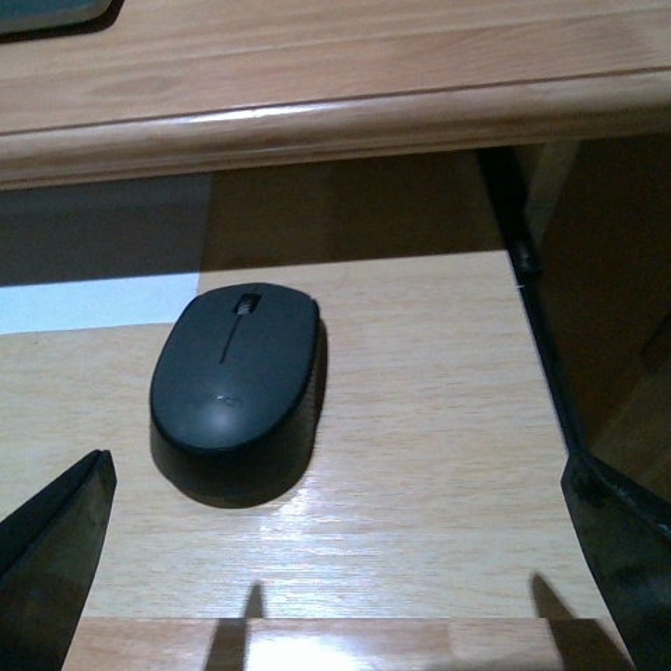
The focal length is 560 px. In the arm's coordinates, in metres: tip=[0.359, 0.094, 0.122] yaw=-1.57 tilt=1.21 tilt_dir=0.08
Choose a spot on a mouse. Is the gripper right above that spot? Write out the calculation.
Mouse: pixel (235, 390)
Where the gripper would land: (359, 599)
Error right in the image ~ -0.035 m
Error up in the image ~ 0.060 m
Image right, in the arm's axes = (cos(yaw), sin(yaw)) = (cos(-1.57), sin(-1.57)) = (0.001, -1.000)
Image up, in the arm's axes = (-sin(yaw), cos(yaw)) = (1.000, 0.001)
Move = error right * image right + error up * image up = -0.035 * (0.001, -1.000) + 0.060 * (1.000, 0.001) = (0.060, 0.035) m
Goal = tip + move = (0.359, 0.094) + (0.060, 0.035) = (0.419, 0.129) m
Length of the move = sqrt(0.060**2 + 0.035**2) = 0.069 m
Lined up (within 0.02 m)? 0.069 >= 0.02, so no
